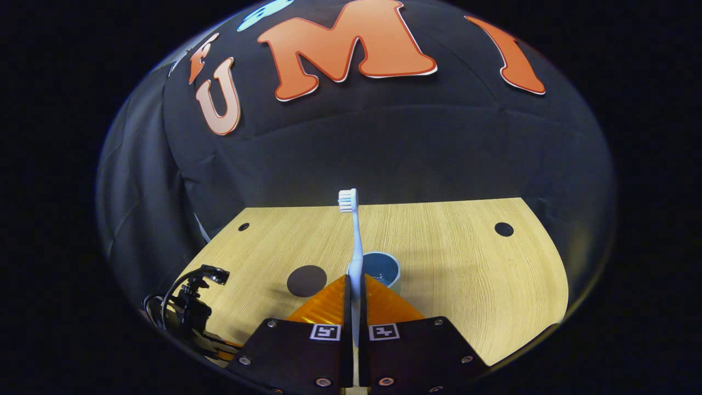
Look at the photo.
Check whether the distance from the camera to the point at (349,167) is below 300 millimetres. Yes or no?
No.

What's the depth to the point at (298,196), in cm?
59.2

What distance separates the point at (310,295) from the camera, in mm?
308

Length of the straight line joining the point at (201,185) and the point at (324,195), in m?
0.558

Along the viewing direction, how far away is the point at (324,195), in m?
0.557

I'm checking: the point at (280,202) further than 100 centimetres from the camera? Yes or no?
No.

